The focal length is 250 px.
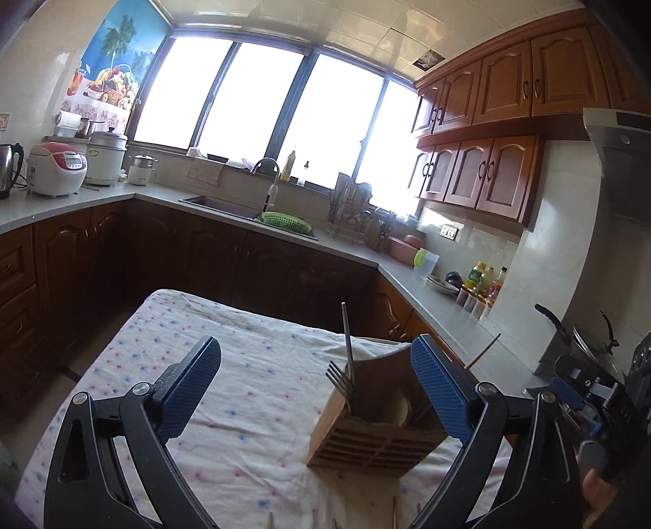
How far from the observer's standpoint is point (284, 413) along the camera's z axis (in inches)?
12.72

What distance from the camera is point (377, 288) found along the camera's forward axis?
1267 millimetres

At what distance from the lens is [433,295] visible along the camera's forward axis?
107.5 cm

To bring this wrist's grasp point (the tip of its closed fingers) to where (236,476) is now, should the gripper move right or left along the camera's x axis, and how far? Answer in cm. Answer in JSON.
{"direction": "left", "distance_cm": 8.7}

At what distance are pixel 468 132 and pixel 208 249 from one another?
1.537 m

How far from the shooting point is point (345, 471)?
24.7 cm

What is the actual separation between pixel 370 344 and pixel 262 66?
2140 millimetres

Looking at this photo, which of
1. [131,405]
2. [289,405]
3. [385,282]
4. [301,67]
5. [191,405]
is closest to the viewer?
[131,405]

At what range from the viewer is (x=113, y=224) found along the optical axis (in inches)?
38.07

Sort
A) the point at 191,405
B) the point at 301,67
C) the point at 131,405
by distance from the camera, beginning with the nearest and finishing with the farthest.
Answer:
the point at 131,405, the point at 191,405, the point at 301,67

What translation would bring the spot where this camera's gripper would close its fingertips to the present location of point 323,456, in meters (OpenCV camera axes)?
(0.013, 0.190, 0.105)

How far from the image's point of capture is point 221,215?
1.180m

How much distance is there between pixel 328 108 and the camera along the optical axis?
1.714 meters

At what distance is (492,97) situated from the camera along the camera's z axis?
30.75 inches

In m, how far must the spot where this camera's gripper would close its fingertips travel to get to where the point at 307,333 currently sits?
0.430

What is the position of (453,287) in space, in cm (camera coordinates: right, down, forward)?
(77.7, 11.0, 123.8)

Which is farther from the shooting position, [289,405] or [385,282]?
[385,282]

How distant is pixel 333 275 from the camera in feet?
4.395

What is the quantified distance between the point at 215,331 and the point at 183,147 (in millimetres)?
1857

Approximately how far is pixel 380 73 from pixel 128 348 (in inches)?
92.38

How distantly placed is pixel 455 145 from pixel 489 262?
0.734m

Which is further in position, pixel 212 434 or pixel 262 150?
pixel 262 150

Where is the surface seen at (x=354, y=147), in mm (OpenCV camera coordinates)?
(330, -952, 1831)

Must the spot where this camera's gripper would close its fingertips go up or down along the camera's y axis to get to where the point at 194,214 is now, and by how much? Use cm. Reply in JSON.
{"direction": "up", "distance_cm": 30.4}

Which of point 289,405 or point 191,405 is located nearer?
point 191,405

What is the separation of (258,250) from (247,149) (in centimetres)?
99.7

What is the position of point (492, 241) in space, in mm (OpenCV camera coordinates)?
(1019, -143, 1156)
